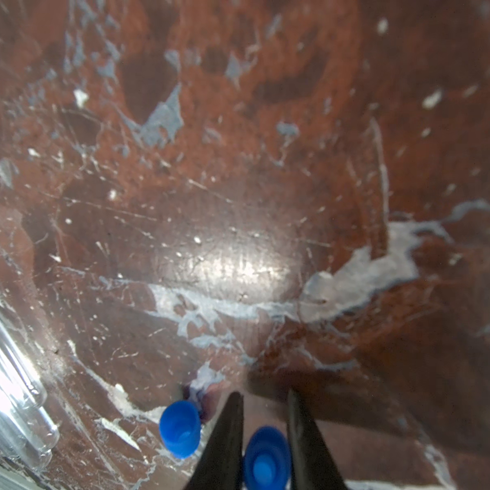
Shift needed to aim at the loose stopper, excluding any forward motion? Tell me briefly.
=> You'd go 1.3 inches left and 0.8 inches down.
